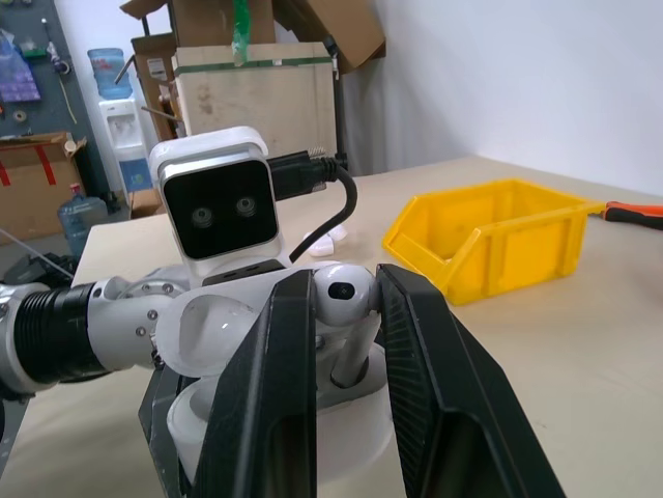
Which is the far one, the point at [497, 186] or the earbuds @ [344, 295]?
point at [497, 186]
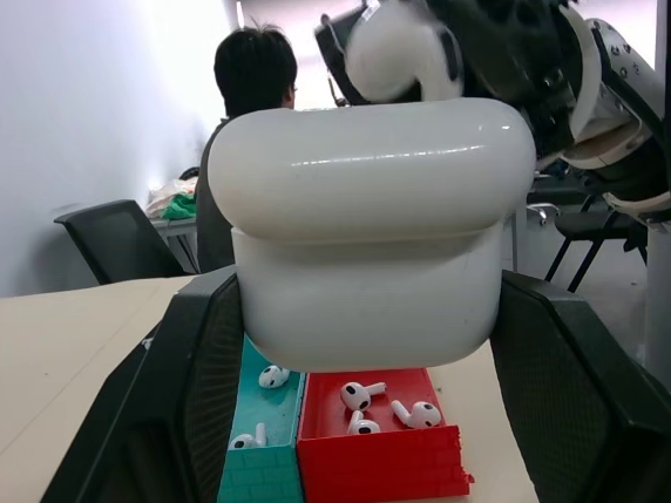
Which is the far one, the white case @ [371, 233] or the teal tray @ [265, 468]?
teal tray
